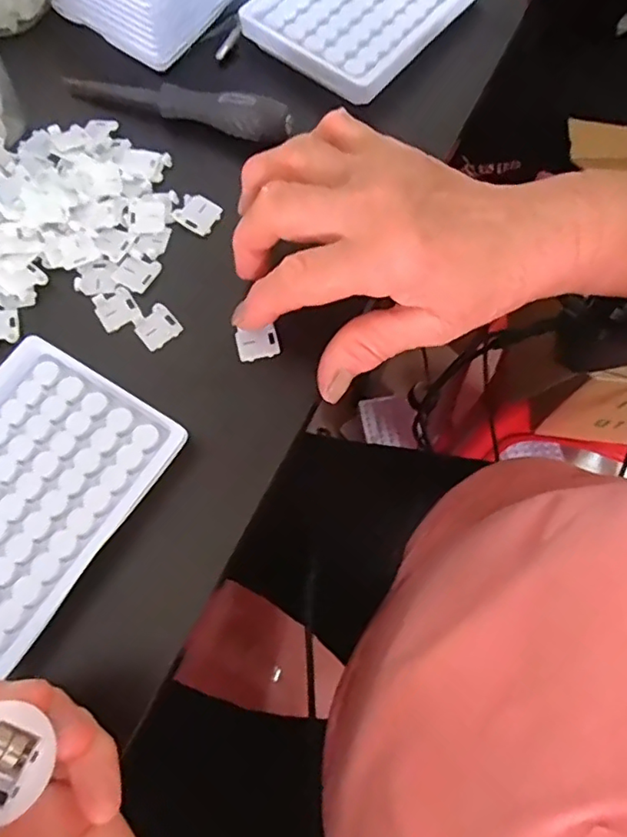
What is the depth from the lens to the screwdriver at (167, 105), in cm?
33.4
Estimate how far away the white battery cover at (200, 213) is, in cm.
31.9
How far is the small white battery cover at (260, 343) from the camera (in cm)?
29.1
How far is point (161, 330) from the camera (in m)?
0.29
